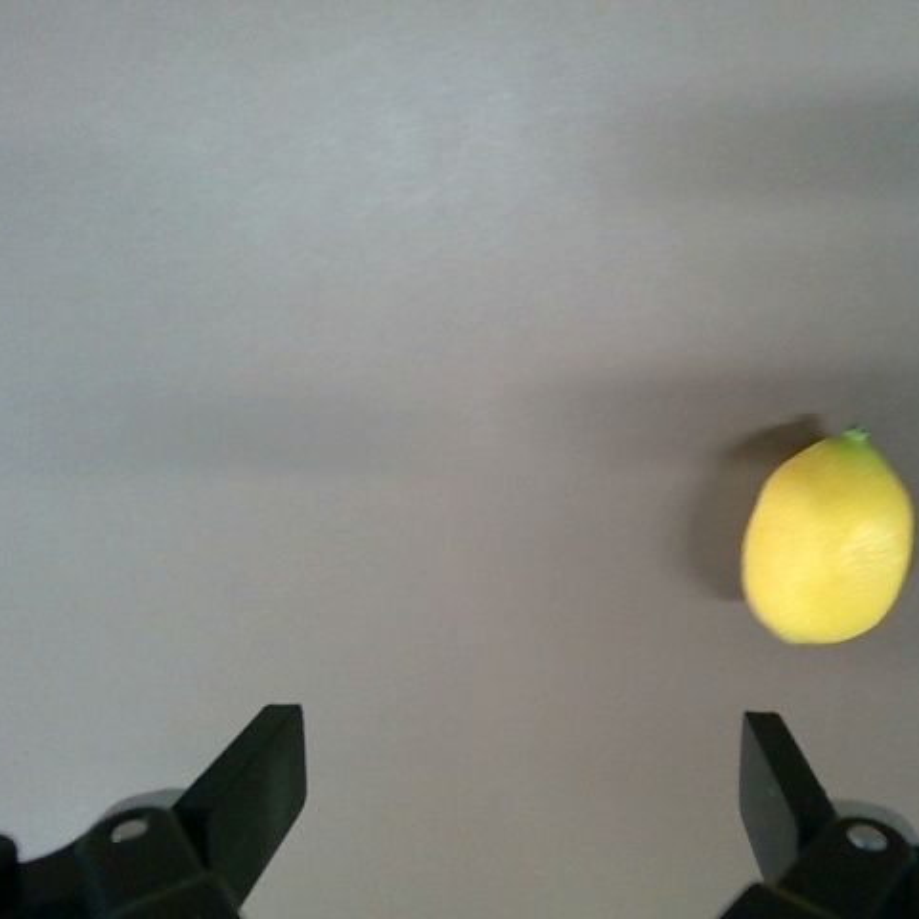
Operator: From the tips of the fingers, how far forward along the approach axis is the lemon at (829, 527) in cm? Just the number.
Robot: 12.0
Operator: what's the side-to-side gap from the fingers to the lemon at (829, 527)
Give it in cm. Just the number. Count right as positive.
Robot: 10.8
